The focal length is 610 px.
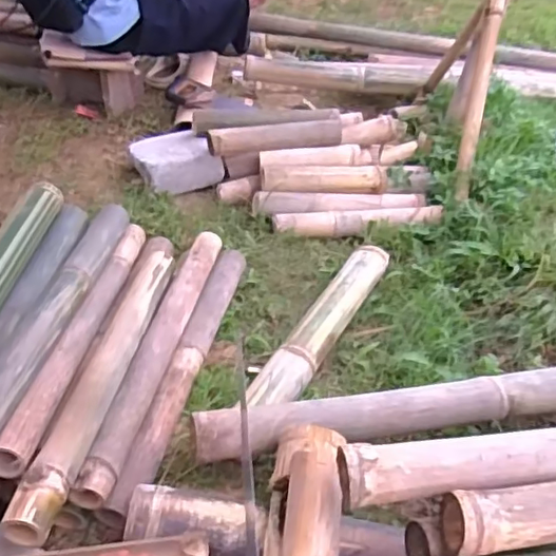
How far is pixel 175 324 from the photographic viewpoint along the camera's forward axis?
1038mm

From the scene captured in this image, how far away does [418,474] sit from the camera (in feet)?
2.188

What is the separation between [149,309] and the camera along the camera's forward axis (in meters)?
1.019

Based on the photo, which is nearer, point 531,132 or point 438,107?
point 531,132

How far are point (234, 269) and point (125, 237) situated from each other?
22.5 cm

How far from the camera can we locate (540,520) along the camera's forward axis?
640 millimetres

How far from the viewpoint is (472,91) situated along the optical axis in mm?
1641

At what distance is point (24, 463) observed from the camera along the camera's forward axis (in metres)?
0.752

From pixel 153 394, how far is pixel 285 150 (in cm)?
81.6

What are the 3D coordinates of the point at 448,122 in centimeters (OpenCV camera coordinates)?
(50.5, -45.9, 181.5)

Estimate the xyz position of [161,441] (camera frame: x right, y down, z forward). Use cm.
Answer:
(-17.4, 24.5, 91.0)

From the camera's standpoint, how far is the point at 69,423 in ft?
2.631

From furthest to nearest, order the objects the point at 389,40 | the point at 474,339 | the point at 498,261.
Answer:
the point at 389,40 > the point at 498,261 > the point at 474,339

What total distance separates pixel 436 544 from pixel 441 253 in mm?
831

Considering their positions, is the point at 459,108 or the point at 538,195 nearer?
the point at 538,195

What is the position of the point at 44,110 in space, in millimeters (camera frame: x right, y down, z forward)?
(-706, -508, 1841)

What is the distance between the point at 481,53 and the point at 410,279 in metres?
0.715

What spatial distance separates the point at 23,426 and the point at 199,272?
463mm

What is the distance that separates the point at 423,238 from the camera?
1445 millimetres

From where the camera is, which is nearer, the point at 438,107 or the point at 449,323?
the point at 449,323

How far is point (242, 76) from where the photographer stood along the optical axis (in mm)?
2255

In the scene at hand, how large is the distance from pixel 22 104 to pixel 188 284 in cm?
111.8

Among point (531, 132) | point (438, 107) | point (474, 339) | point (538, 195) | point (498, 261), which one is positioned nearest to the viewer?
point (474, 339)
